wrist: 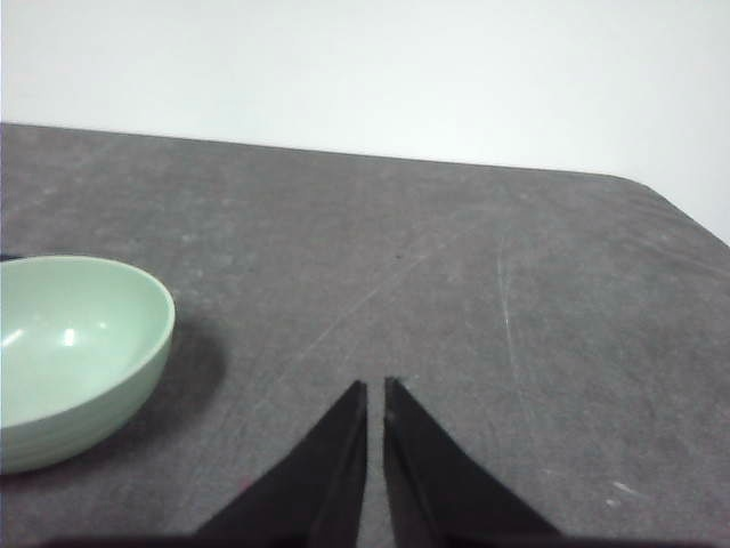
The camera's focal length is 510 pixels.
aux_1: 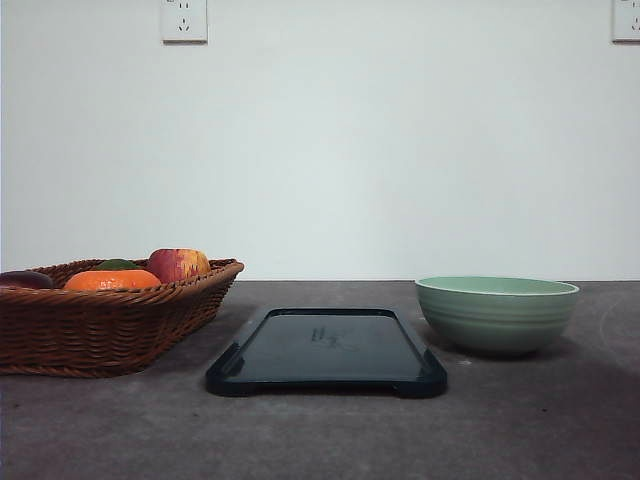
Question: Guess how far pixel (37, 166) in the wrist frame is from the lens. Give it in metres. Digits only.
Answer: 0.56

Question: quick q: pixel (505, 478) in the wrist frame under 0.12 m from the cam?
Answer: No

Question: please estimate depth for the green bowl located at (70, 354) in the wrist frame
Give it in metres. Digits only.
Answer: 0.32

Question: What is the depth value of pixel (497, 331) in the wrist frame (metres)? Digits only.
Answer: 0.39

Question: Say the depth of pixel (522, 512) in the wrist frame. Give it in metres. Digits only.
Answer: 0.07

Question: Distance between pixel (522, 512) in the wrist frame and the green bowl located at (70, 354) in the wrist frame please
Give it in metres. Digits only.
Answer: 0.32

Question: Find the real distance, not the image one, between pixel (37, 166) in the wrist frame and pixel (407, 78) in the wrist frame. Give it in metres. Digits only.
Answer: 0.44

